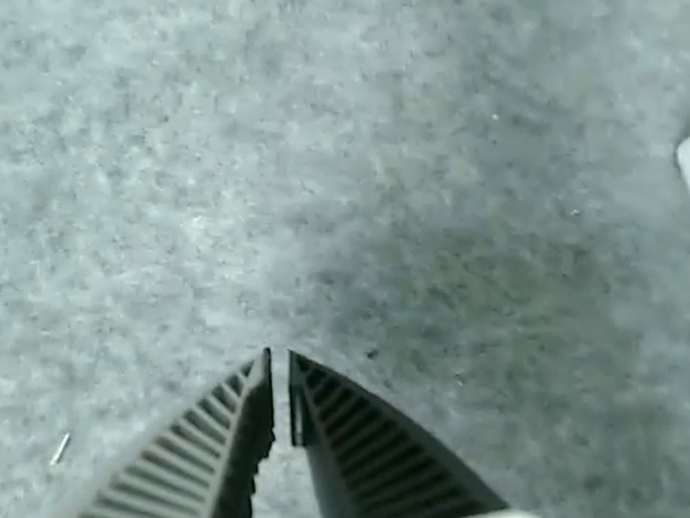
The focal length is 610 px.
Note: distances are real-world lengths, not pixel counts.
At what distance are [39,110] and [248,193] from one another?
0.056 meters

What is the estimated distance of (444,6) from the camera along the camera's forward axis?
0.133 metres

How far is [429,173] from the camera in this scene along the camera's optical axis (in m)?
0.136

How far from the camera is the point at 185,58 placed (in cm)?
14.2

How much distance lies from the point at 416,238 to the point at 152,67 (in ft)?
0.244

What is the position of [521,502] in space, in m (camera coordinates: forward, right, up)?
(0.140, 0.040, -0.055)

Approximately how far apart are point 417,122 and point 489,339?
0.168 ft

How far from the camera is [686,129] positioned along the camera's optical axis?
0.132 metres

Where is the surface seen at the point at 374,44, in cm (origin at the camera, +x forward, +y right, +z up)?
(13.5, 0.6, 4.7)

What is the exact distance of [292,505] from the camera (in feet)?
0.459

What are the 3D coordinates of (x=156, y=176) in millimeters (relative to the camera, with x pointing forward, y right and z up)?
(143, -45, 20)

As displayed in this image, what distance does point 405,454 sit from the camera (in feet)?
0.311

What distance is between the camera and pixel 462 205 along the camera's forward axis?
5.37 inches

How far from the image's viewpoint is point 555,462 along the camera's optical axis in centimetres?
13.9

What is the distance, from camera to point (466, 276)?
0.137 m

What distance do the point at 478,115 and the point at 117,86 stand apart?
0.085 metres

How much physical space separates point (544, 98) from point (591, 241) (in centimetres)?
3.3
